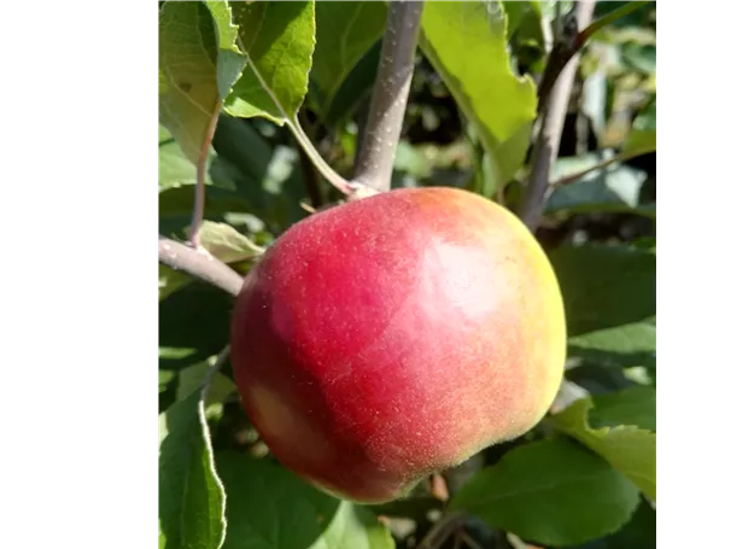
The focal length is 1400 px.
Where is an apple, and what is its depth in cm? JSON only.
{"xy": [398, 338], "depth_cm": 28.6}
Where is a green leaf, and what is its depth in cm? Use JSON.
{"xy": [550, 495], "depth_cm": 37.9}
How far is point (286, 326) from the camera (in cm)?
29.1
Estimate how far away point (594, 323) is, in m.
0.40
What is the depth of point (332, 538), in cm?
36.3
